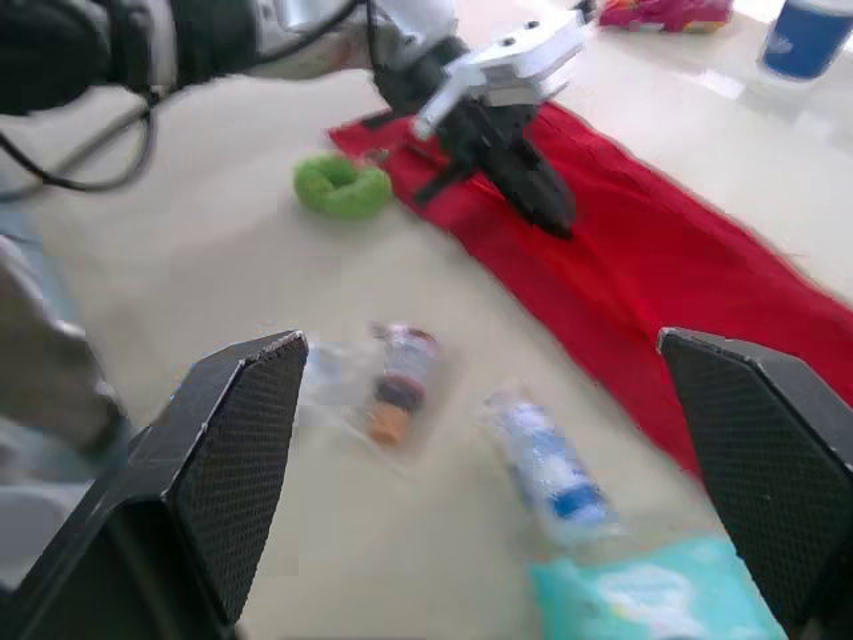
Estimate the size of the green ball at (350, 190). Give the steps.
Actual size ≈ 7.3 cm
Opposite edges: (295, 172), (387, 203)
Size in pixels = √((387 − 295)² + (203 − 172)²) = 97 px
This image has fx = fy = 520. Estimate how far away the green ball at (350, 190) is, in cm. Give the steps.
Distance = focal length × actual size / size in pixels = 520 × 7.3 / 97 = 39.1 cm
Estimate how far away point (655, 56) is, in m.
0.563
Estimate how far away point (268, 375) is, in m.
0.084
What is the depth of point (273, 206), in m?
0.398
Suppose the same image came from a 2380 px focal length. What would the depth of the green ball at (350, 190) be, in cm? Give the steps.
Distance = focal length × actual size / size in pixels = 2380 × 7.3 / 97 = 179.1 cm
